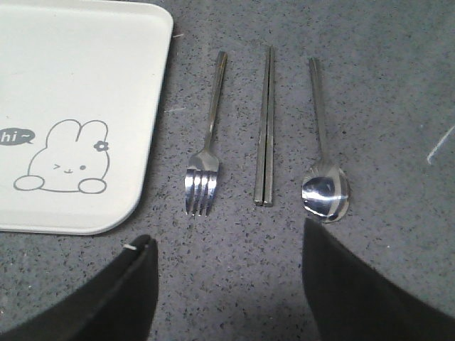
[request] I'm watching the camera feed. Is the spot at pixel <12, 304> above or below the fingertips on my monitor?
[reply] below
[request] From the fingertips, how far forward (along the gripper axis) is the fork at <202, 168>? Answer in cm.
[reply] ~15.8 centimetres
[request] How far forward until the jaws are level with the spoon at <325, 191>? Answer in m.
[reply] ~0.147 metres
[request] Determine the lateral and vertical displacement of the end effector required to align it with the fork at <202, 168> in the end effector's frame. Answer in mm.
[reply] left by 22 millimetres, down by 30 millimetres
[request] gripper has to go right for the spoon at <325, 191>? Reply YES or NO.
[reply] YES
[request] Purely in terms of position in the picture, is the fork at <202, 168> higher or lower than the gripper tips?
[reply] higher
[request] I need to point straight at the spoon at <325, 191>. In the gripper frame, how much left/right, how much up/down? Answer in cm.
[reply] right by 7.3 centimetres, down by 4.5 centimetres
